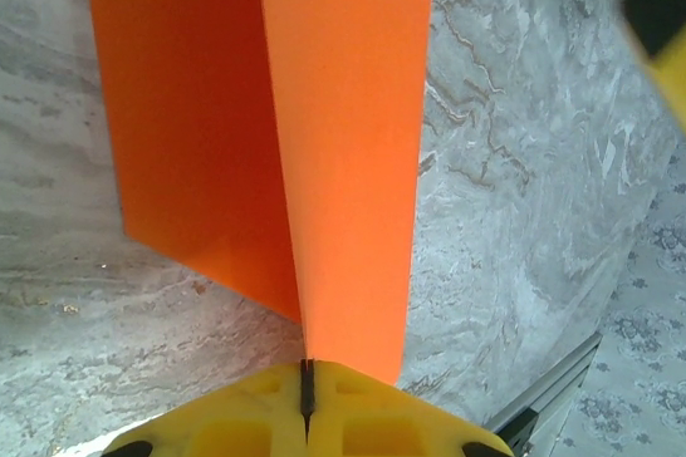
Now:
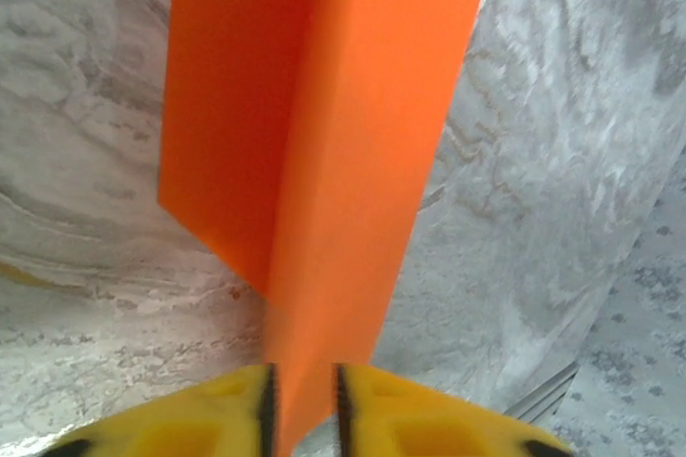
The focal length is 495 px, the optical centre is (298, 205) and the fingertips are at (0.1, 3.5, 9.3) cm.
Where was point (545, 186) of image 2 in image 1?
[549, 148]
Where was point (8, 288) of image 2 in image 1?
out of view
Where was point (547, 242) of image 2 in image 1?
[556, 209]
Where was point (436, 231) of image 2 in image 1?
[430, 204]
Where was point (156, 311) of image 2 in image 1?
[104, 315]
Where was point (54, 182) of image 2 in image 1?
out of view
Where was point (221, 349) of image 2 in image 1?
[191, 351]
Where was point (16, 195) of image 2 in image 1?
out of view
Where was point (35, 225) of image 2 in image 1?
out of view
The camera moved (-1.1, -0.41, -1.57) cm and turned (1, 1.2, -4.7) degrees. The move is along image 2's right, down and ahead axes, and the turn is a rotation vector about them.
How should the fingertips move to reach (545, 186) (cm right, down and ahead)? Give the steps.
Same point in image 1: (549, 148)
Lens distortion: small
Without the rotation = (549, 148) rotated by (-1, -1.2, 4.7) degrees = (539, 177)
Disparity in y = 177 - 186 = -9 px, too small to triangulate
Estimated depth ~ 26.7 cm
Right of the camera = (x - centre x) * depth / focal length = (545 - 298) * 26.7 / 495 = 13.3 cm
Down from the camera = (y - centre y) * depth / focal length = (186 - 205) * 26.7 / 495 = -1.0 cm
From the fingertips = (right, down, depth) - fingertips = (13.3, -1.0, 26.7) - (0.1, 3.5, 9.3) = (13.2, -4.5, 17.4) cm
Between the fingers? no
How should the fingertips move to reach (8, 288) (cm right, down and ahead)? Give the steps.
Same point in image 1: out of view, so can't triangulate
Estimated depth ~ 9.1 cm
Right of the camera = (x - centre x) * depth / focal length = (8 - 298) * 9.1 / 495 = -5.3 cm
Down from the camera = (y - centre y) * depth / focal length = (288 - 205) * 9.1 / 495 = 1.5 cm
From the fingertips = (right, down, depth) - fingertips = (-5.3, 1.5, 9.1) - (0.1, 3.5, 9.3) = (-5.4, -2.0, -0.2) cm
Between the fingers? no
